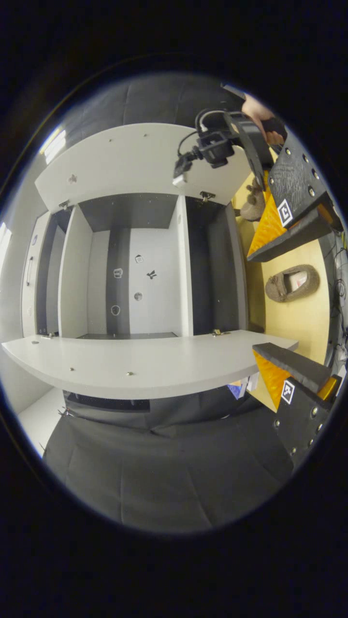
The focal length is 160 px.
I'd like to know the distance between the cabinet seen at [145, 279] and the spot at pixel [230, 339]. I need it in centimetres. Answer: 42.8 centimetres
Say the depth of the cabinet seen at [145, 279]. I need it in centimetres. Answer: 59.3 centimetres
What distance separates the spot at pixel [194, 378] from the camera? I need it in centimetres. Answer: 16.0 centimetres
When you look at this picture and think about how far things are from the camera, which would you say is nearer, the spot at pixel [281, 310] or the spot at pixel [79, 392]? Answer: the spot at pixel [79, 392]
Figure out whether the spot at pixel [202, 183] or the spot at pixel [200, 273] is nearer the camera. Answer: the spot at pixel [202, 183]
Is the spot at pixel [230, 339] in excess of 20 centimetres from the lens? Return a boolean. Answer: true
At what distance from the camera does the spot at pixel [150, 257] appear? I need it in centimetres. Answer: 59.8 centimetres
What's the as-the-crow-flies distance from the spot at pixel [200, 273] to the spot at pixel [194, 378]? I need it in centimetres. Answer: 53.2 centimetres
